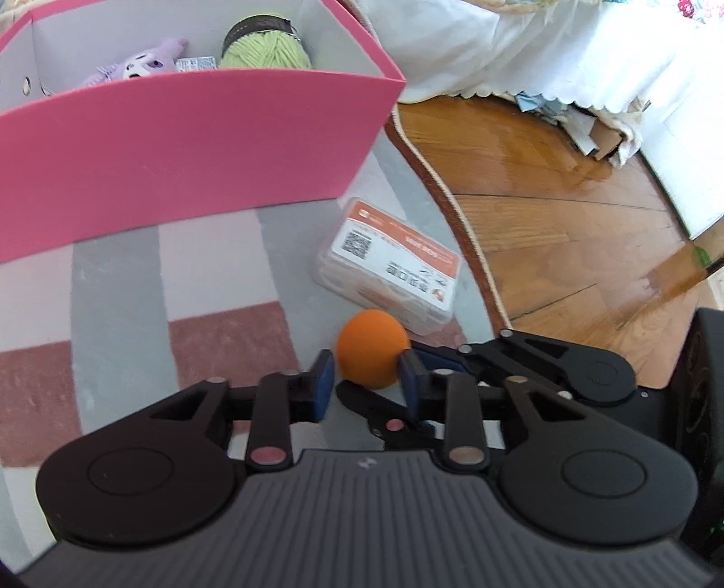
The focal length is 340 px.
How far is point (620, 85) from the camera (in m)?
0.359
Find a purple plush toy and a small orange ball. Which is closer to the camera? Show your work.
Purple plush toy: at (159, 60), depth ~ 20.3 cm
Small orange ball: at (370, 342), depth ~ 15.2 cm
Compare the depths: 15.2 < 20.3
Answer: small orange ball
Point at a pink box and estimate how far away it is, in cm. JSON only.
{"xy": [119, 156], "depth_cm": 12.4}
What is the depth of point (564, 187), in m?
0.457
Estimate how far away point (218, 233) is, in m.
0.199
